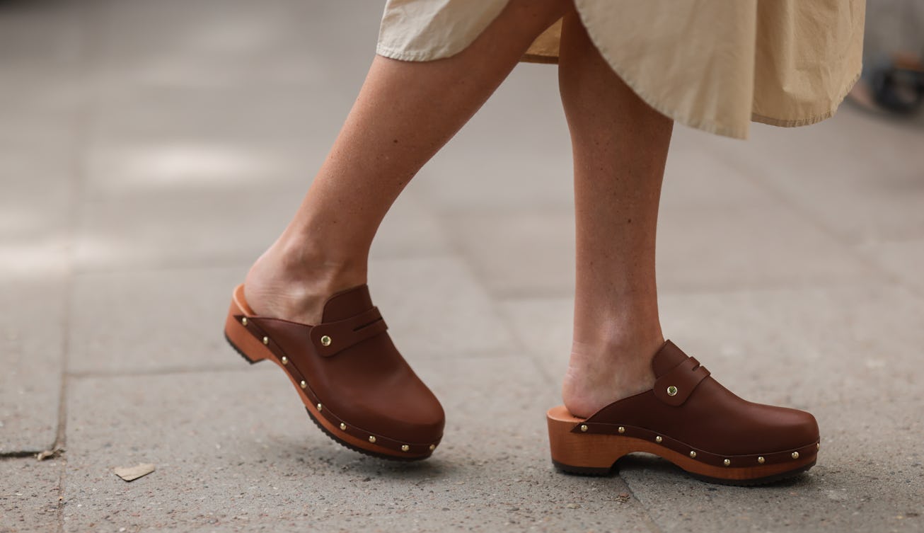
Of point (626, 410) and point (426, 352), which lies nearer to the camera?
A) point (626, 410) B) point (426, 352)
A
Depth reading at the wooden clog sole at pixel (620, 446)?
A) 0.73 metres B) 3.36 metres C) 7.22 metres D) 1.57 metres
D
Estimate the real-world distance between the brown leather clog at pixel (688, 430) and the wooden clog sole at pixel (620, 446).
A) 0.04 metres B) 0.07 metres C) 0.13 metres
B
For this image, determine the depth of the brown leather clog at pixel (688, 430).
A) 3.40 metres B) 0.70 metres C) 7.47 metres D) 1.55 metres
D
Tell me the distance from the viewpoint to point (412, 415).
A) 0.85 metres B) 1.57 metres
B
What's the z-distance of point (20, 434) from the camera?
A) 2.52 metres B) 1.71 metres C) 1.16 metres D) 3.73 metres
B
